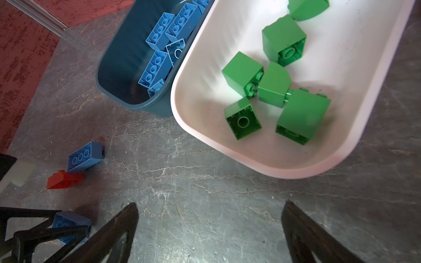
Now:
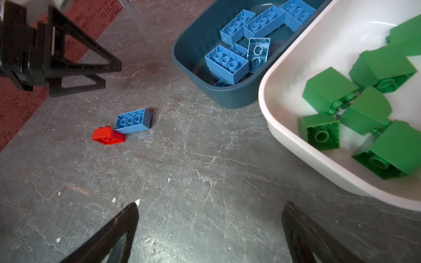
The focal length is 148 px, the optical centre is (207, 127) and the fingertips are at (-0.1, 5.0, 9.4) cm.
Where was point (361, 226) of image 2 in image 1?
[292, 194]
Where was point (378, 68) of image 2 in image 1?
[275, 42]
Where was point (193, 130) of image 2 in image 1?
[142, 148]
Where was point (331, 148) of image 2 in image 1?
[255, 129]
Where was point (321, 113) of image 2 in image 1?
[243, 97]
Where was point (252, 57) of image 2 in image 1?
[175, 61]
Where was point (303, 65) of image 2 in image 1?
[222, 53]
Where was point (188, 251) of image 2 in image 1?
out of view
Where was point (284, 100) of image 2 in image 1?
[213, 94]
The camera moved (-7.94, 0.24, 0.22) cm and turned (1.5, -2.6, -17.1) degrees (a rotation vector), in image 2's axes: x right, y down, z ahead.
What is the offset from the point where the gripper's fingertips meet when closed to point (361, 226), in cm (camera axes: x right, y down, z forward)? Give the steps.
Same point in image 1: (292, 194)
Lens distortion: small
Corrected for the turn = (292, 194) rotated by (-1.5, 2.6, 17.1) degrees = (277, 224)
Parallax in x = 277 - 361 = -84 px
Pixels from centre = 277 - 207 = 70 px
Depth = (focal length * move right - pixels from centre * move ahead) / parallax = (148 * (-7.94) - 70 * 0.22) / (-84) = (-1175.12 - 15.4) / (-84) = -1190.52 / (-84) = 14.2 cm
Right of the camera ≈ 14.8 cm
Down from the camera ≈ 8.8 cm
From the fingertips = (right, down, depth) - fingertips = (14.8, 8.8, 14.2) - (-0.1, 5.0, 9.4) = (14.9, 3.8, 4.8) cm
Is that point where the fingertips would close? no
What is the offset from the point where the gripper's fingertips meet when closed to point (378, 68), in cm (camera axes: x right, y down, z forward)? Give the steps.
Same point in image 1: (275, 42)
Lens distortion: small
Corrected for the turn = (275, 42) rotated by (-1.5, 2.6, 17.1) degrees = (304, 70)
Parallax in x = 304 - 378 = -74 px
Pixels from centre = 304 - 207 = 97 px
Depth = (focal length * move right - pixels from centre * move ahead) / parallax = (148 * (-7.94) - 97 * 0.22) / (-74) = (-1175.12 - 21.34) / (-74) = -1196.46 / (-74) = 16.2 cm
Right of the camera ≈ 18.7 cm
Down from the camera ≈ -6.1 cm
From the fingertips = (right, down, depth) - fingertips = (18.7, -6.1, 16.2) - (-0.1, 5.0, 9.4) = (18.8, -11.1, 6.8) cm
Is that point where the fingertips would close? no
